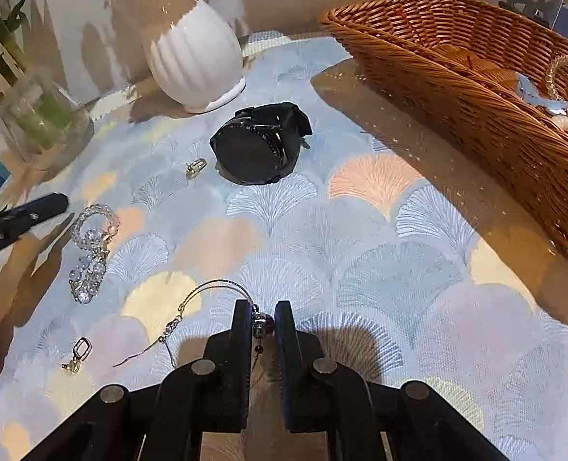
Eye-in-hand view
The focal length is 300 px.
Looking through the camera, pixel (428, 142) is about 17.4 centimeters away.
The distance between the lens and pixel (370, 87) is 22.8 centimeters.
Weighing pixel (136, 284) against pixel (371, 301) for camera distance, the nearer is pixel (371, 301).
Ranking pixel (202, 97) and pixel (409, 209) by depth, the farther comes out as pixel (202, 97).
